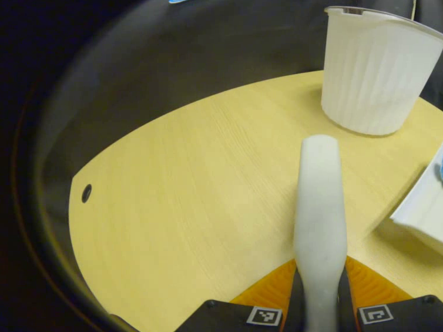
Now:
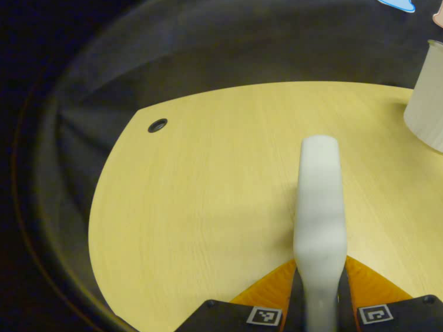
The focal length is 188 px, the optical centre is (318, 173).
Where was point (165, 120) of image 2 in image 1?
[90, 186]
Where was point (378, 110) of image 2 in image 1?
[291, 104]
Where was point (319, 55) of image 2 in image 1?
[209, 64]
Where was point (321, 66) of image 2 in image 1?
[215, 75]
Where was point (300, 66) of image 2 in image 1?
[193, 83]
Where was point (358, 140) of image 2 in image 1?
[262, 152]
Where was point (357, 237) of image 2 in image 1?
hidden
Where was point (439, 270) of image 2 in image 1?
hidden
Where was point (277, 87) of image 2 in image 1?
[177, 113]
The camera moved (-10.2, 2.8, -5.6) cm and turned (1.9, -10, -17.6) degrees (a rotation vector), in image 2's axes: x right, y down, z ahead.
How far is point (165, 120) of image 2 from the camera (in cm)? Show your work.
In image 1: (90, 186)
Lens distortion: too large to triangulate
Estimated depth ≈ 33.2 cm
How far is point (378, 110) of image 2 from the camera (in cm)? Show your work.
In image 1: (291, 104)
Lens distortion: too large to triangulate
Estimated depth ≈ 43.7 cm
